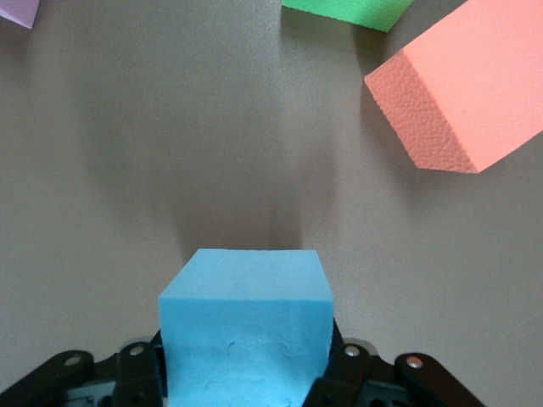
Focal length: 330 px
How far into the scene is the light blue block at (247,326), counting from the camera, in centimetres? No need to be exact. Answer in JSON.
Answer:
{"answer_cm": 11}
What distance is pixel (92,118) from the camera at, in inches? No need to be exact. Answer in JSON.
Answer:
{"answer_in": 7}
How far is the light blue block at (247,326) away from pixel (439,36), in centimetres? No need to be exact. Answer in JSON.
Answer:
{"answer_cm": 13}
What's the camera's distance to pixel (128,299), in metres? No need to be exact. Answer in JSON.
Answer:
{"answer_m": 0.20}
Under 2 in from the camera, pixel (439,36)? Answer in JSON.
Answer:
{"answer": false}
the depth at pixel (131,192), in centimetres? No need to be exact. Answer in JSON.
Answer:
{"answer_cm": 19}
